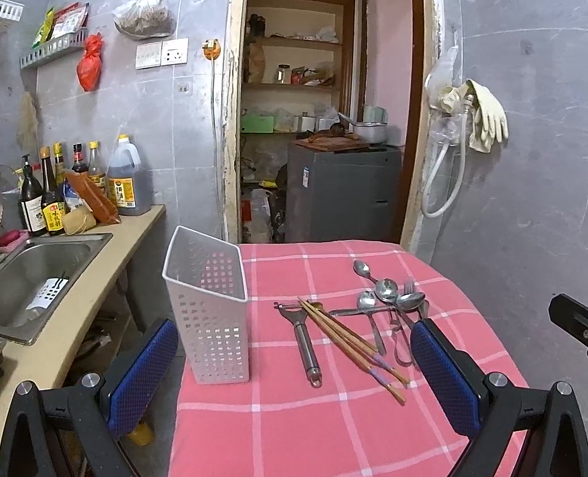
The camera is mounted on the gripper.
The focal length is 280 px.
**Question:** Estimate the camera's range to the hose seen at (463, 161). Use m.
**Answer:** 0.804 m

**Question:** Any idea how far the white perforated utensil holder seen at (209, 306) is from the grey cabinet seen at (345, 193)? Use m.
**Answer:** 1.183 m

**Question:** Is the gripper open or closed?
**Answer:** The gripper is open.

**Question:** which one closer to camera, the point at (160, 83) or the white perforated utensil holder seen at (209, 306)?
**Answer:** the white perforated utensil holder seen at (209, 306)

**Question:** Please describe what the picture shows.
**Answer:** The picture shows a kitchen in which a white perforated holder, a peeler, chopsticks, spoons and other utensils rest on a table with a pink checked covering, with a sink and bottles to the left and gripper fingers in the foreground.

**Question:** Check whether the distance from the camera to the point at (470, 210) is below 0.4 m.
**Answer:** no

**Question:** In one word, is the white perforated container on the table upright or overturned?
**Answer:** Upright

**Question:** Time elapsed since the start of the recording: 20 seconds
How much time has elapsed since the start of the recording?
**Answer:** The elapsed time is 20 seconds.

